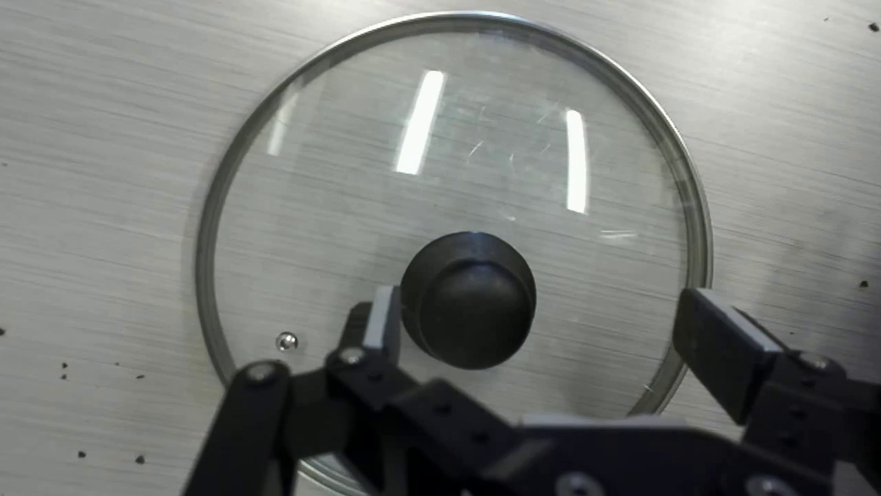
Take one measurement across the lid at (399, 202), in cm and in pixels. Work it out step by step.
Actual size ≈ 24.4 cm
Endpoints: (215, 177), (711, 246)
Size in pixels = √((711 − 215)² + (246 − 177)²) = 501 px
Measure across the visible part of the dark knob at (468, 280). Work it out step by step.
Actual size ≈ 5.6 cm
Endpoints: (468, 232), (468, 368)
Size in pixels = 368 − 232 = 136 px
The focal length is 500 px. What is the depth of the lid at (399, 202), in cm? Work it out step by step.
Depth = focal length × actual size / size in pixels = 500 × 24.4 / 501 = 24.4 cm
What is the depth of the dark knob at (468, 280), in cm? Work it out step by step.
Depth = focal length × actual size / size in pixels = 500 × 5.6 / 136 = 20.6 cm
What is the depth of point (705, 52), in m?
0.243
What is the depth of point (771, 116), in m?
0.251
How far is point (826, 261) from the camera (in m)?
0.265
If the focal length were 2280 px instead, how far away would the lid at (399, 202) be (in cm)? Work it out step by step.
Depth = focal length × actual size / size in pixels = 2280 × 24.4 / 501 = 111.0 cm
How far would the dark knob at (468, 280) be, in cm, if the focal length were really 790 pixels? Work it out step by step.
Depth = focal length × actual size / size in pixels = 790 × 5.6 / 136 = 32.5 cm
